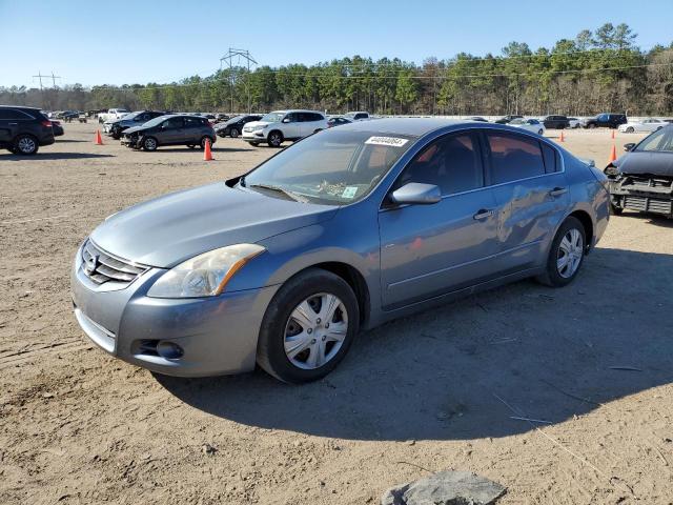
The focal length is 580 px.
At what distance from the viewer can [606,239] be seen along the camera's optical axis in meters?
7.87

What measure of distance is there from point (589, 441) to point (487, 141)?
265 centimetres

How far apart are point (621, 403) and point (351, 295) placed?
1.78 meters

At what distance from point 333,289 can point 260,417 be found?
0.89 m

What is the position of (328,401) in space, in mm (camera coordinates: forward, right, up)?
(3520, -48, -900)

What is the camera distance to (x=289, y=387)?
367 centimetres

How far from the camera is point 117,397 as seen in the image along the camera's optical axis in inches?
139

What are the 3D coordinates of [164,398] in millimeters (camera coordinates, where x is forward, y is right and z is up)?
(3539, -1046, -886)

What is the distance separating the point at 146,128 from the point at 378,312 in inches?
879

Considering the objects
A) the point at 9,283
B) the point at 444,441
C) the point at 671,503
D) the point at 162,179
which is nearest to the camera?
the point at 671,503

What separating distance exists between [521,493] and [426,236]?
1954 millimetres

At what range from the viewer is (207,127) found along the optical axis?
2572cm

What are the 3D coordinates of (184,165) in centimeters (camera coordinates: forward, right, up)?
(1794, -468, 267)

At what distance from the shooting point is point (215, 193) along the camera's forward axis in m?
4.54

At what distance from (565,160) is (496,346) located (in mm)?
2378

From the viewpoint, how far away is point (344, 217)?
12.5 feet

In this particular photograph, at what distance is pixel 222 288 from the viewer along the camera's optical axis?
3248 mm

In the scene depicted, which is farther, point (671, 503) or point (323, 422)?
point (323, 422)

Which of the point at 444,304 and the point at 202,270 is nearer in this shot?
the point at 202,270

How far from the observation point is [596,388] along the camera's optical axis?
373 cm

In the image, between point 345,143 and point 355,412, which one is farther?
point 345,143

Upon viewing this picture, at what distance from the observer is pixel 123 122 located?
3362cm

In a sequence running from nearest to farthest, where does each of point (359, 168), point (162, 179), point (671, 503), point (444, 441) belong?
point (671, 503), point (444, 441), point (359, 168), point (162, 179)
